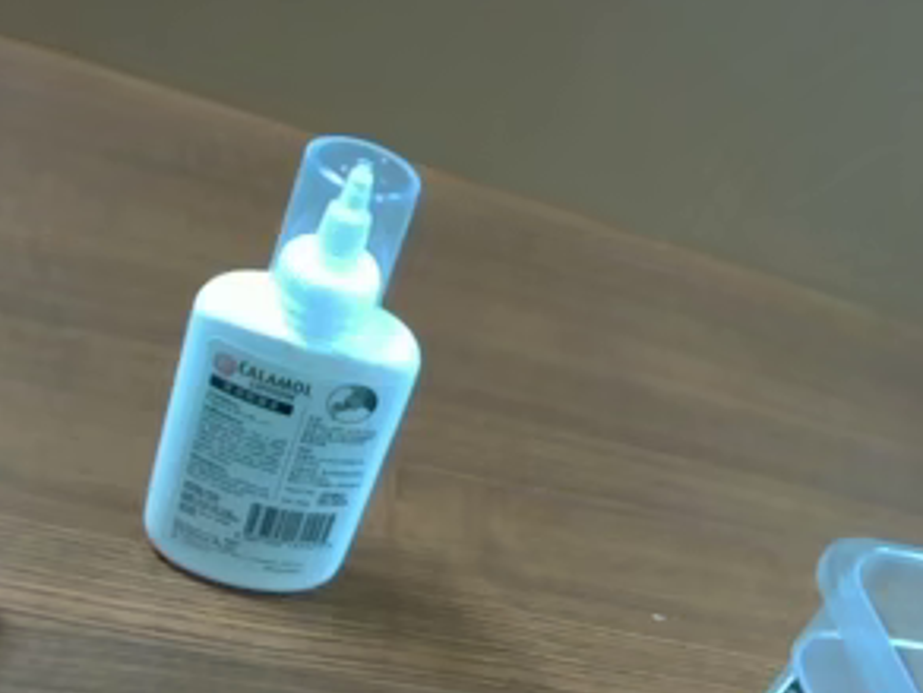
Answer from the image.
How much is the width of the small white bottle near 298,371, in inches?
I'd say 2.4 in.

